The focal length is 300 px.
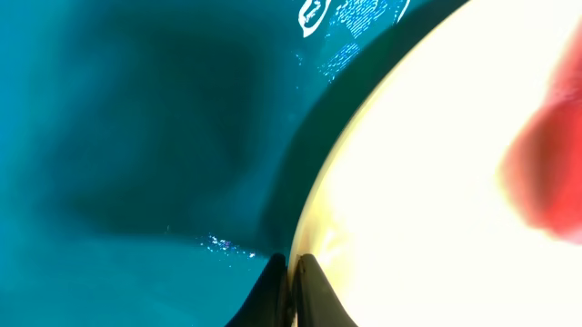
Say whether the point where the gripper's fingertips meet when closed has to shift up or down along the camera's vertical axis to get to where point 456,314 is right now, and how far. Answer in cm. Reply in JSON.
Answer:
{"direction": "down", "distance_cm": 3.2}

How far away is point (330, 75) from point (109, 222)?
0.264 feet

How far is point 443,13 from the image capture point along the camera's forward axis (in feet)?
0.282

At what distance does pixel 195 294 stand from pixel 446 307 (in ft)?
0.338

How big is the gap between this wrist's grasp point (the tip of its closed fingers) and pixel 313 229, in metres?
0.015

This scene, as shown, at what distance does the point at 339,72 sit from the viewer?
0.087m

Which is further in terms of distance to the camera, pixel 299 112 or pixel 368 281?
pixel 368 281

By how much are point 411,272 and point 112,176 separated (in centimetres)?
11.0

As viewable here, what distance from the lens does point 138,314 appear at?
10.4cm

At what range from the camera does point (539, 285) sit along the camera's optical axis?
13.3 cm

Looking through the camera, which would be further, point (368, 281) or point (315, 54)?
point (368, 281)

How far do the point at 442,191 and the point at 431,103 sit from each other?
33 mm

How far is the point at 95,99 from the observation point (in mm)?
78

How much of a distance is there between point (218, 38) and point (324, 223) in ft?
0.211

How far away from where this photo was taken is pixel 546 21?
0.294ft

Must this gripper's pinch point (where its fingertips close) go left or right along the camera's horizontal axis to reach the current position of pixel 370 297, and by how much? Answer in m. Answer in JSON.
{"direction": "right", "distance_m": 0.031}

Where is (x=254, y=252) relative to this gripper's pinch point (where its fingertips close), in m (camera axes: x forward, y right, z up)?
(0.007, -0.012, 0.003)

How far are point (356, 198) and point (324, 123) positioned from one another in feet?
0.091

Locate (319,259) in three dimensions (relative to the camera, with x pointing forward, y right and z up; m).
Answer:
(0.102, 0.009, -0.033)

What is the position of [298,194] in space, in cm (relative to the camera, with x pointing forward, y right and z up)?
(9.7, 0.2, -1.0)

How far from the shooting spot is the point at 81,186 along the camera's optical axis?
85 mm

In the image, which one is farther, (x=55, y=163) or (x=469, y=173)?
(x=469, y=173)

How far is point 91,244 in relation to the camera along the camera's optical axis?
92 mm

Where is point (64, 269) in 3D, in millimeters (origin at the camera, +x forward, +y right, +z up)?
(94, -73, -34)

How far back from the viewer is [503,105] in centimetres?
9.8
